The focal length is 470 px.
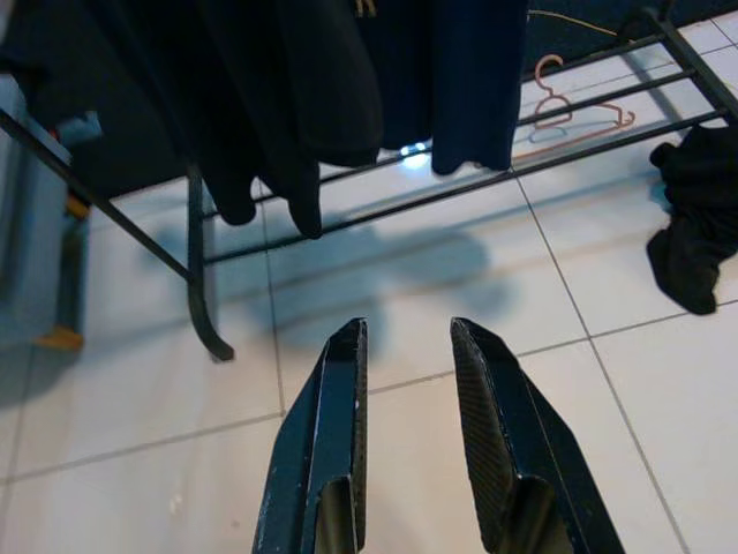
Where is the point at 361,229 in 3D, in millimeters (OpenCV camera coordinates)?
(-16, -92, 1006)

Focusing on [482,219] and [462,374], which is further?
[482,219]

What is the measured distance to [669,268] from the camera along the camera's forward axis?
79.7 cm

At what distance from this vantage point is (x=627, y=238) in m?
0.87

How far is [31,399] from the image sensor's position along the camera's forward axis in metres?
0.99

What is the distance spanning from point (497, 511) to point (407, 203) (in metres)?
0.82

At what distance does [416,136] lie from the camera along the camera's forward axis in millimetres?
626

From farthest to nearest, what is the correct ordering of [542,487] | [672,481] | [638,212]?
[638,212] → [672,481] → [542,487]

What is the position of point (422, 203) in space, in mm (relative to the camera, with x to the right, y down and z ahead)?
(100, -128, 874)

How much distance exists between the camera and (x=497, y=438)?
0.248 ft

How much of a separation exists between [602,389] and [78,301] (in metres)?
1.12

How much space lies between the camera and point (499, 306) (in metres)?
0.87

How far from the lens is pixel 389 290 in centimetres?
92.4

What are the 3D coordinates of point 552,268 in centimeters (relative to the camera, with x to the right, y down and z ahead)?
(35.2, -0.7, 88.9)

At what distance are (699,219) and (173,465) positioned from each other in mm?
1047

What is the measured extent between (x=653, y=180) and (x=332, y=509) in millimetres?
1040

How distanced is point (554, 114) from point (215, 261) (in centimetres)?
74.0

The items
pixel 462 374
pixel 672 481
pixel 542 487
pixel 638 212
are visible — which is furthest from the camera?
pixel 638 212

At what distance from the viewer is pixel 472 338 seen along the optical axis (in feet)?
0.32

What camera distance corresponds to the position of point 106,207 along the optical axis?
65.6 cm

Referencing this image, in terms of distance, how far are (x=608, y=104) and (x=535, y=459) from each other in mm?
1131

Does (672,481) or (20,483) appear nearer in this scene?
(672,481)
